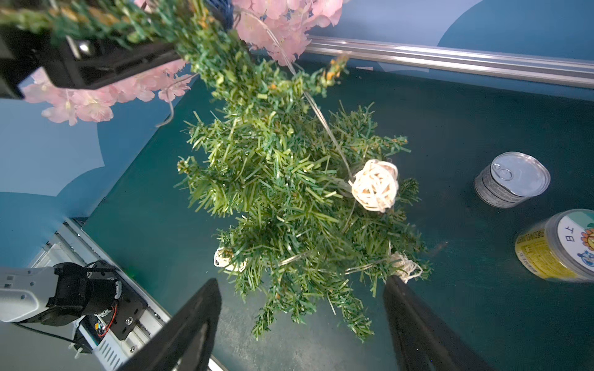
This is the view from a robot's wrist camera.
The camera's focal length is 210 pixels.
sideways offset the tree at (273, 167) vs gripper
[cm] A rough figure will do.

2 cm left

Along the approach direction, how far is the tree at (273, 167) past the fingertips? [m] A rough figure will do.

0.07 m

